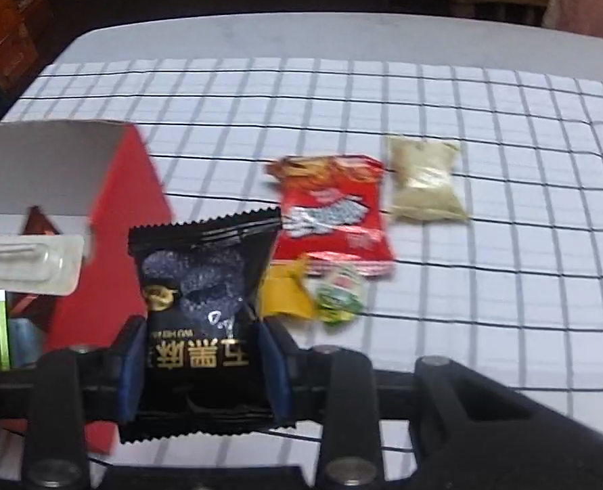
How far is it from the red snack bag at x=331, y=216 over to the black snack packet at x=203, y=291? -> approximately 244 mm
Would you say the black snack packet at x=203, y=291 lies more than 300 mm from where the camera is? -> no
Please estimate how far the green-white small packet at x=338, y=298 lies from the box at x=115, y=189. -> approximately 169 mm
Could you work out the distance between the checked tablecloth at x=521, y=291 and the beige packet at x=426, y=183? -> approximately 112 mm
What's the spatial distance between the spot at pixel x=551, y=80 and the spot at pixel x=239, y=354? -> approximately 530 mm
the depth at the red snack bag at x=331, y=216? -> approximately 379 mm
